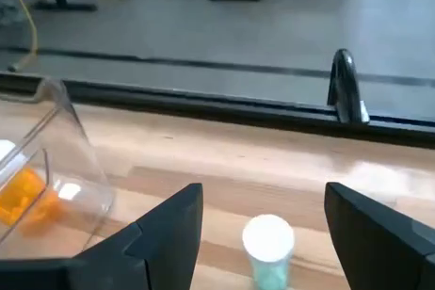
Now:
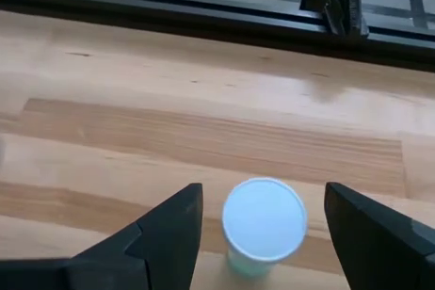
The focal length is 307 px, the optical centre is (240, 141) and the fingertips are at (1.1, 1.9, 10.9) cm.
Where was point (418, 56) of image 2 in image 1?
[414, 137]
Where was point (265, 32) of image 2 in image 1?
[293, 121]
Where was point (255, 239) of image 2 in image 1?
[264, 248]
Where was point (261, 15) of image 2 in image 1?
[289, 109]
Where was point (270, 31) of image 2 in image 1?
[295, 120]
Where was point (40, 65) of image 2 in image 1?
[141, 144]
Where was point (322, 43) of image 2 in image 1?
[337, 128]
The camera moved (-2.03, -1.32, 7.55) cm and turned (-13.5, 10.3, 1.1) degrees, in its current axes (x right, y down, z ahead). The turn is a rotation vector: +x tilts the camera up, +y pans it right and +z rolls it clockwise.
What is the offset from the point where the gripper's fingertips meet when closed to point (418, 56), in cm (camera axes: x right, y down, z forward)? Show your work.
Match in image 1: (414, 137)
Lens distortion: small
Corrected for the turn = (414, 137) rotated by (13.5, -10.3, -1.1) degrees = (350, 63)
Disparity in x = 350 - 418 = -68 px
Pixels from centre = 350 - 240 = 110 px
Depth = (focal length · move right - pixels from centre · move ahead) / disparity = (307 · (-2.03) - 110 · 7.55) / (-68) = (-623.21 - 830.5) / (-68) = -1453.71 / (-68) = 21.4 cm
Right of the camera = (x - centre x) · depth / focal length = (418 - 240) · 21.4 / 307 = 12.4 cm
Down from the camera = (y - centre y) · depth / focal length = (56 - 141) · 21.4 / 307 = -5.9 cm
Offset = (right, down, depth) - fingertips = (12.4, -5.9, 21.4) - (1.1, 1.9, 10.9) = (11.3, -7.8, 10.5) cm
Between the fingers? no
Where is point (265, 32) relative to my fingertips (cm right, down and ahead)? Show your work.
Match in image 1: (293, 121)
Lens distortion: small
Corrected for the turn = (293, 121) rotated by (13.5, -10.3, -1.1) degrees = (237, 46)
Disparity in x = 237 - 265 = -28 px
Pixels from centre = 237 - 240 = -3 px
Depth = (focal length · move right - pixels from centre · move ahead) / disparity = (307 · (-2.03) - (-3) · 7.55) / (-28) = (-623.21 - (-22.65)) / (-28) = -600.56 / (-28) = 21.4 cm
Right of the camera = (x - centre x) · depth / focal length = (265 - 240) · 21.4 / 307 = 1.7 cm
Down from the camera = (y - centre y) · depth / focal length = (32 - 141) · 21.4 / 307 = -7.6 cm
Offset = (right, down, depth) - fingertips = (1.7, -7.6, 21.4) - (1.1, 1.9, 10.9) = (0.6, -9.5, 10.5) cm
Between the fingers? no
